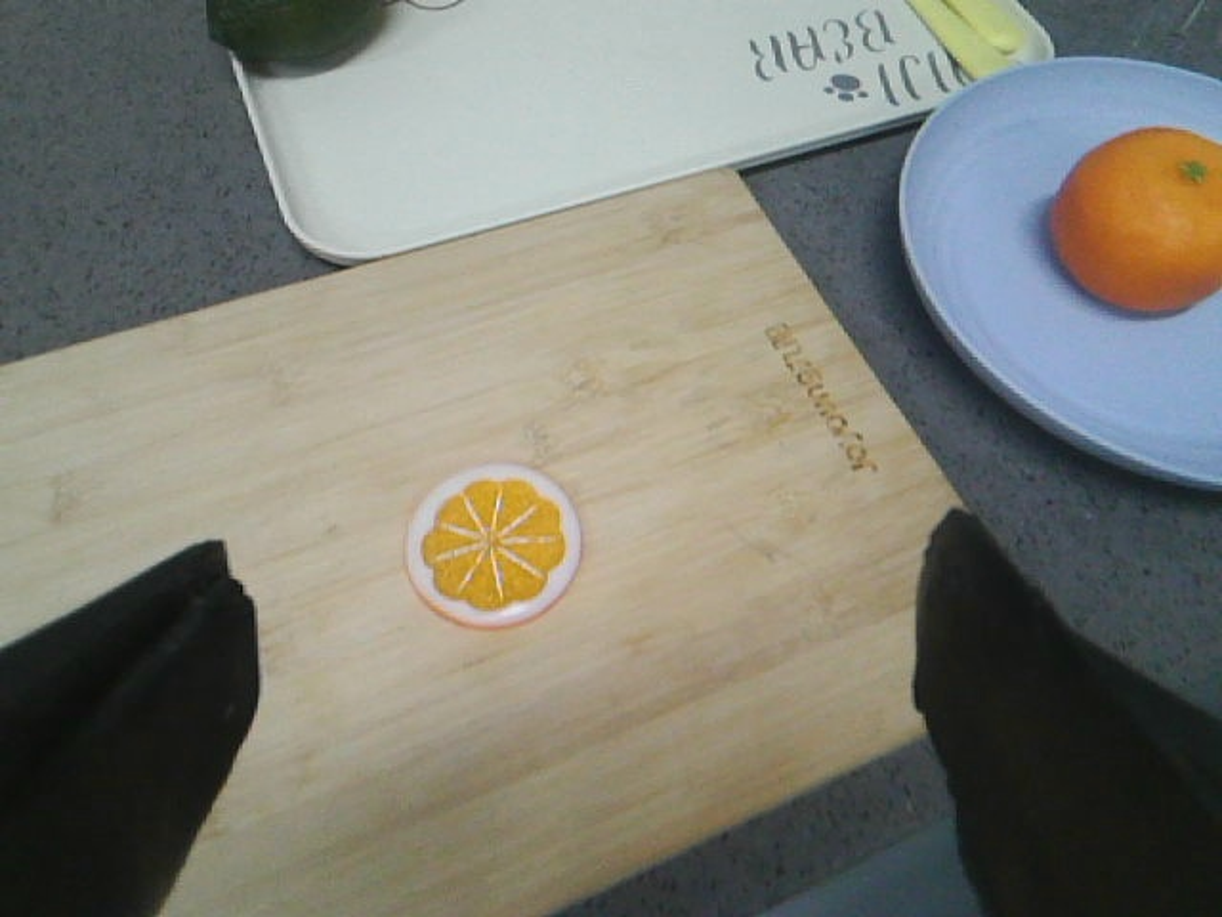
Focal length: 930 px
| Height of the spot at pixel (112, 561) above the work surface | 0.6 in |
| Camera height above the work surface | 11.9 in |
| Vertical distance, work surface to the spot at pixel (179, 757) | 8.3 in |
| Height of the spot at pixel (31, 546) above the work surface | 0.6 in |
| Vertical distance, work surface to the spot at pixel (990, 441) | 0.0 in |
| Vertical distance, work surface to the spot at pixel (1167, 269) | 1.4 in |
